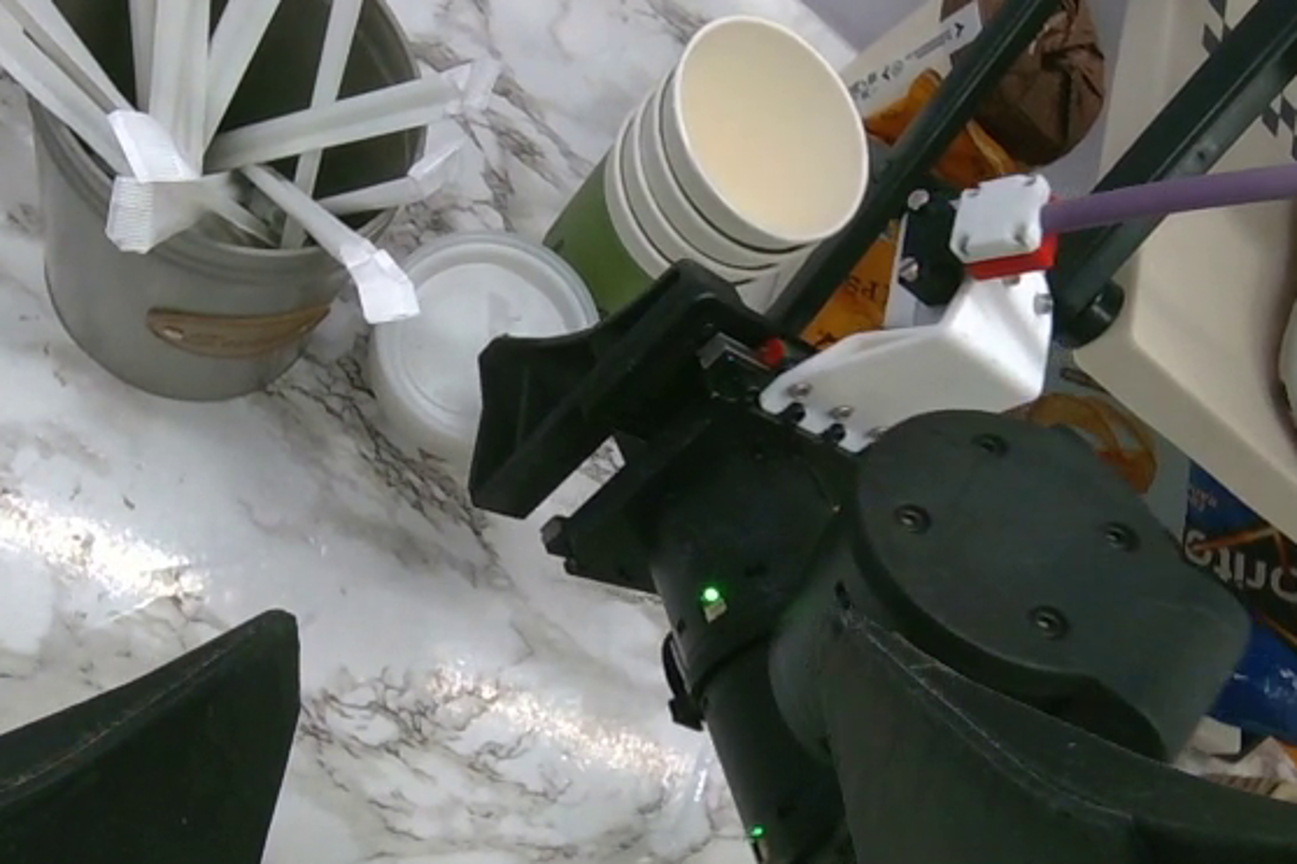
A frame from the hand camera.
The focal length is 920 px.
**Width across the top cup, please.**
84 mm

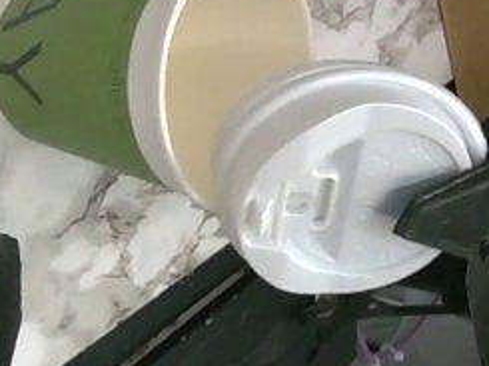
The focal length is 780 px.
**Width across the white lid, please.**
72 mm

